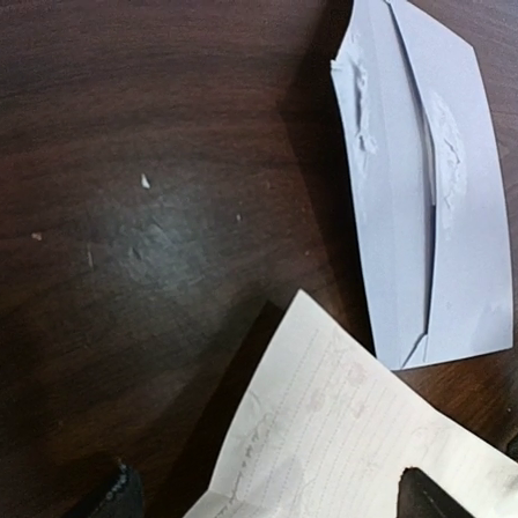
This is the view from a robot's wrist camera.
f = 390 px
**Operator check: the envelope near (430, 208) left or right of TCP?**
Right

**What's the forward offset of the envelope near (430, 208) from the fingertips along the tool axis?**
Approximately 118 mm

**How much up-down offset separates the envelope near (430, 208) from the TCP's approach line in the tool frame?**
49 mm up

